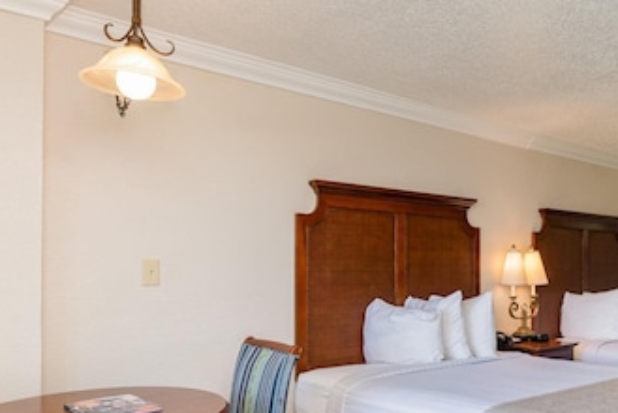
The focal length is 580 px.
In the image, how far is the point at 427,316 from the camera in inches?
131

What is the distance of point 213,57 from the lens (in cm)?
321

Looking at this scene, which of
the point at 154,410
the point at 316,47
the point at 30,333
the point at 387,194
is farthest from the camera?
the point at 387,194

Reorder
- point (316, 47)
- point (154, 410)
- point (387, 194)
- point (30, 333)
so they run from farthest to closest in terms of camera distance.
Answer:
point (387, 194) > point (316, 47) > point (30, 333) > point (154, 410)

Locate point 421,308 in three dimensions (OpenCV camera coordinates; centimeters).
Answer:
(71, 64, 354)

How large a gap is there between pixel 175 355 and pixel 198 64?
1478 mm

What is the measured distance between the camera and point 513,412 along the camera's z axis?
207 cm

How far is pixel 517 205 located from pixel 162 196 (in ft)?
9.10

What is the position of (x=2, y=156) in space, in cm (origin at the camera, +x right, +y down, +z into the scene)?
(-120, -18, 263)

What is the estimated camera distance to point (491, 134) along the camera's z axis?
4336 millimetres

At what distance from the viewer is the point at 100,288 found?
2850mm

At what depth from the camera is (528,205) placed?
15.0ft

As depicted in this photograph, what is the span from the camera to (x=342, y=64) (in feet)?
10.8

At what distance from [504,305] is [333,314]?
1667mm

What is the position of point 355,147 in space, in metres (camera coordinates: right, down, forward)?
(0.31, -0.36, 3.69)

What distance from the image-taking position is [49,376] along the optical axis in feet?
8.85

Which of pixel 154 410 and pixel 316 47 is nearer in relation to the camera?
pixel 154 410

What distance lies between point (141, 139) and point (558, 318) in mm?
3539

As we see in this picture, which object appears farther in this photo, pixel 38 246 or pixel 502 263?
pixel 502 263

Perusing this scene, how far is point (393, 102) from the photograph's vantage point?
380 cm

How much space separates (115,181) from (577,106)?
286 cm

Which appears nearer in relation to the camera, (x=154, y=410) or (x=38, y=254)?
(x=154, y=410)

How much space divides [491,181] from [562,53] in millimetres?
1548
